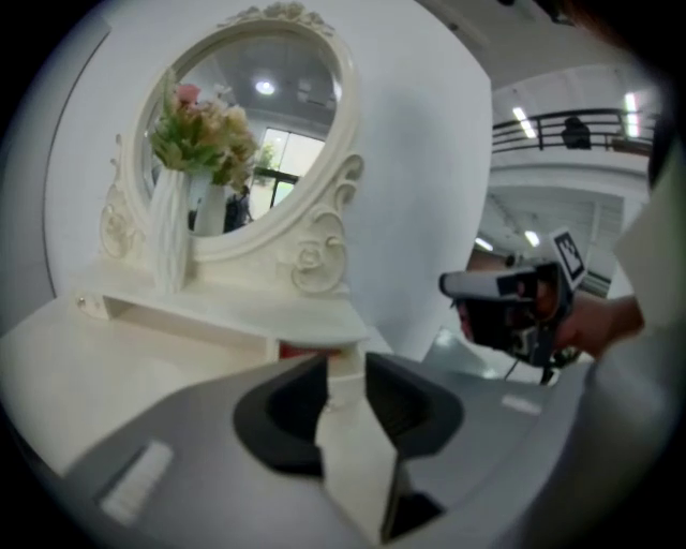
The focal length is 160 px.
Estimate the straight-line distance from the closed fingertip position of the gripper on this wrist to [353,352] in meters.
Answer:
0.213

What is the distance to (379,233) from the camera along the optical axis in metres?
0.399

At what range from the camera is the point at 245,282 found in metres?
0.310

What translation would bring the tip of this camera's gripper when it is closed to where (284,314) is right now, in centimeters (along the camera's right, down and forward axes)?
(-11.5, 1.7, 16.5)

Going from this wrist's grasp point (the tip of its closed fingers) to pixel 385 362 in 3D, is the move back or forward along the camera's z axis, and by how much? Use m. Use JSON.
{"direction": "back", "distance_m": 0.029}

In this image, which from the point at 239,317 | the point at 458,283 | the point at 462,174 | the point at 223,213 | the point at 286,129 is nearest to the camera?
the point at 458,283

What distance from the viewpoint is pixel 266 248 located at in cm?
30.0

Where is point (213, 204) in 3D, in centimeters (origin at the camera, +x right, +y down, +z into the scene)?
(-29.9, -16.3, 29.3)

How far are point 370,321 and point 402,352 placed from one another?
246 mm

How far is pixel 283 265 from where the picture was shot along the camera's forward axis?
1.040 ft

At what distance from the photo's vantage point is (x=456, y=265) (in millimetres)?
519

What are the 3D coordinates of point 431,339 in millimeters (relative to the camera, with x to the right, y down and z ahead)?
(371, 276, 619)

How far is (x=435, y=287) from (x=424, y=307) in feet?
0.257

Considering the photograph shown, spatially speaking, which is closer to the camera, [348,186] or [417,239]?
[348,186]

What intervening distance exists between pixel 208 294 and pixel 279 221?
0.639 ft

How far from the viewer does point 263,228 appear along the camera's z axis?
27.4 centimetres

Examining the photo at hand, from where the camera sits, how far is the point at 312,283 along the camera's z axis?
0.348 m

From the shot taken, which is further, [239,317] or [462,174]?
[462,174]

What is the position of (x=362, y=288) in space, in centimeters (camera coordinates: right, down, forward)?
(4.9, 3.8, 43.6)

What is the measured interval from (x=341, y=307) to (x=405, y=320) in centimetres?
28.5

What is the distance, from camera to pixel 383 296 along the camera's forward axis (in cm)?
46.4

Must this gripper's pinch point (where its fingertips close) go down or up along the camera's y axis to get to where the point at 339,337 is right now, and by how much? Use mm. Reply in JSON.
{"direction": "down", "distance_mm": 48}

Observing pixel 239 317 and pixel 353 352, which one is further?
pixel 353 352

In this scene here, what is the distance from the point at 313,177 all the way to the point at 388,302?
1.272 feet

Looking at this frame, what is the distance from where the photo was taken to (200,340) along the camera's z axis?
244 millimetres

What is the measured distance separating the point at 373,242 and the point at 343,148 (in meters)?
0.226

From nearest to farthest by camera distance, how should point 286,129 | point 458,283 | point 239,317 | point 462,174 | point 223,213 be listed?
point 458,283 < point 239,317 < point 286,129 < point 223,213 < point 462,174
